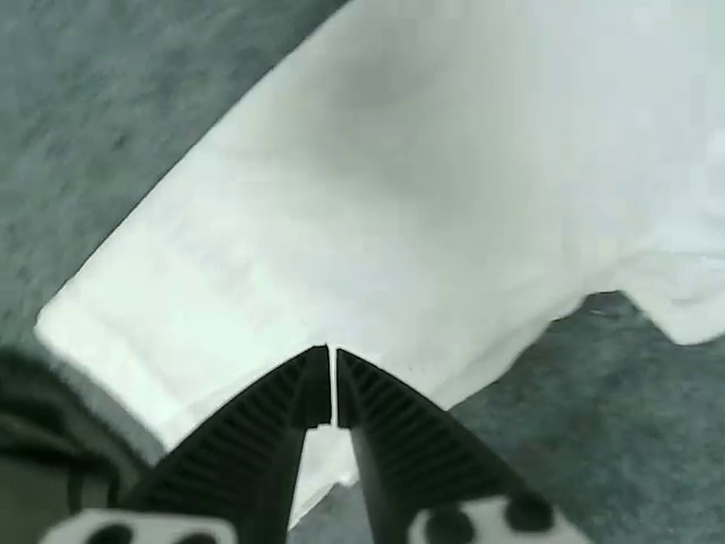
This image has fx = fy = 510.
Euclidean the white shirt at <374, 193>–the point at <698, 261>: 128 millimeters.
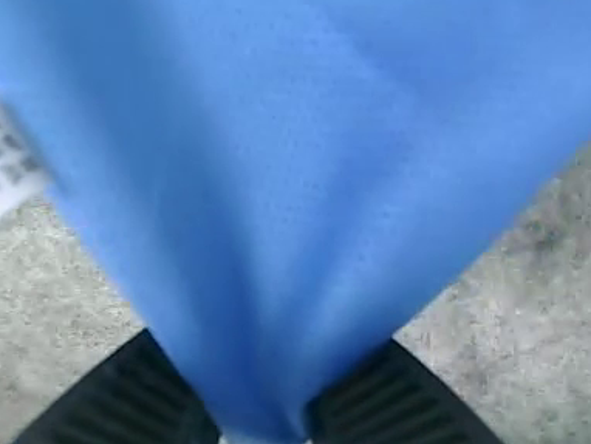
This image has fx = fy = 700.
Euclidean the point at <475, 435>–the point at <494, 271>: 90 millimeters.
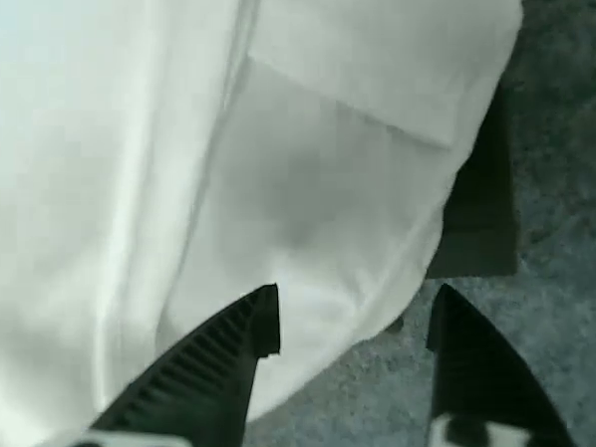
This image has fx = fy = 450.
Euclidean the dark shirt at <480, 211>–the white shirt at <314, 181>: 58 millimeters.
